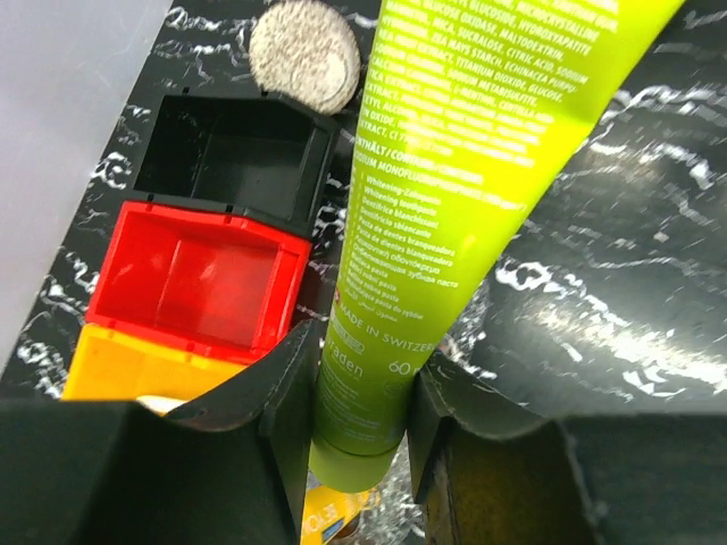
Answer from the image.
**What depth would a depth sensor at the camera report for the spot at pixel (336, 254)? Roughly is fine.**
about 43 cm

**ok so the spot at pixel (495, 50) and the spot at pixel (341, 218), which one is further away from the camera in this shot**
the spot at pixel (341, 218)

**i need the depth for the spot at pixel (678, 108)
Roughly is fine.**
about 37 cm

**What's the camera depth reading for the spot at pixel (135, 227)? Roughly is fine.**
about 43 cm

